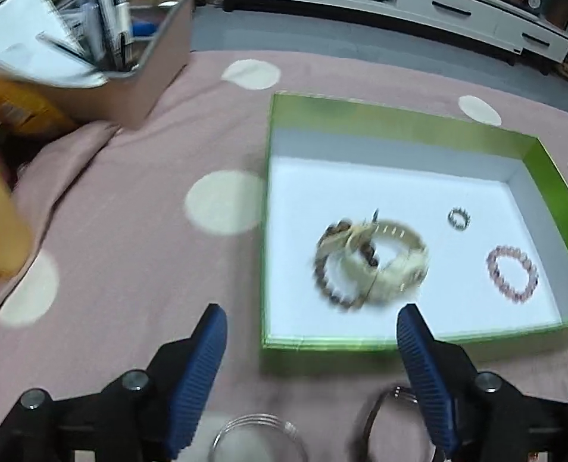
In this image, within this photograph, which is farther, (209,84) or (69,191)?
(209,84)

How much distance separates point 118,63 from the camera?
1.022 feet

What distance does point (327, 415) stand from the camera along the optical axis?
0.692ft

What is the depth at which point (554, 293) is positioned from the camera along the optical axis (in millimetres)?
272

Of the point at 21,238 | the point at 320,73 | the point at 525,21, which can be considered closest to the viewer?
the point at 21,238

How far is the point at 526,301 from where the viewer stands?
10.62 inches

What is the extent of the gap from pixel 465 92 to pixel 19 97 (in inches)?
22.16

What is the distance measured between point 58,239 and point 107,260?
0.171 feet

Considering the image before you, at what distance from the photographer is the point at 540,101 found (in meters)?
1.518

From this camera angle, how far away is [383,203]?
1.046ft

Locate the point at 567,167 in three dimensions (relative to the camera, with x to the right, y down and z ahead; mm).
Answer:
(411, -89, 410)

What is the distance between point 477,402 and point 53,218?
320 millimetres

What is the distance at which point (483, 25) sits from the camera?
152.6 centimetres

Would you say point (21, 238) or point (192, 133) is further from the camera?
point (192, 133)

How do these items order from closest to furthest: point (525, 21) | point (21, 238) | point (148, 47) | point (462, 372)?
point (462, 372) → point (21, 238) → point (148, 47) → point (525, 21)

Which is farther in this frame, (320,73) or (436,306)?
(320,73)

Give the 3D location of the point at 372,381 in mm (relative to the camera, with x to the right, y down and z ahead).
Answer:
(58, 102, 227)

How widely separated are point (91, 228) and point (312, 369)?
0.203 m

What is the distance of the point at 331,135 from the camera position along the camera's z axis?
1.034 ft

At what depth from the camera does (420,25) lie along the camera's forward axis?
63.32 inches

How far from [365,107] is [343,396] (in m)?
0.226

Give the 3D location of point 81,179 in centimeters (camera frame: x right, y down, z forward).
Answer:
(-18.8, -4.5, 29.9)

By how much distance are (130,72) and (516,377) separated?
16.82 inches
